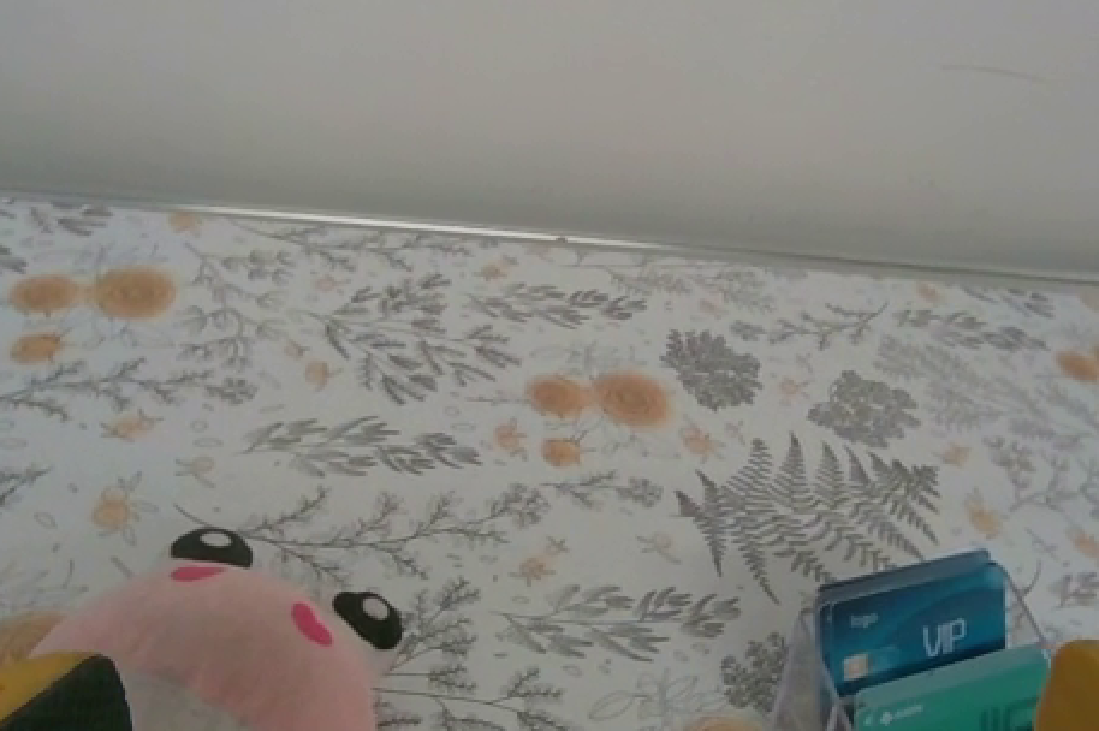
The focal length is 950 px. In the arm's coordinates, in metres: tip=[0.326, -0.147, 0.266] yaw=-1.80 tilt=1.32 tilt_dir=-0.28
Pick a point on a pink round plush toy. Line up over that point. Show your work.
Pink round plush toy: at (210, 727)
Going straight down, the gripper lands: below the picture
Error right in the picture ~ -0.064 m
Error up in the picture ~ 0.078 m
Picture right, in the arm's axes = (cos(yaw), sin(yaw)) = (cos(-1.80), sin(-1.80)) = (-0.227, -0.974)
Picture up, in the arm's axes = (-sin(yaw), cos(yaw)) = (0.974, -0.227)
Move = error right * picture right + error up * picture up = -0.064 * (-0.227, -0.974) + 0.078 * (0.974, -0.227) = (0.090, 0.045) m
New position = tip + move = (0.326, -0.147) + (0.090, 0.045) = (0.416, -0.102) m
Distance to move = sqrt(0.090**2 + 0.045**2) = 0.101 m
Already lined up (within 0.02 m)? 0.101 >= 0.02, so no
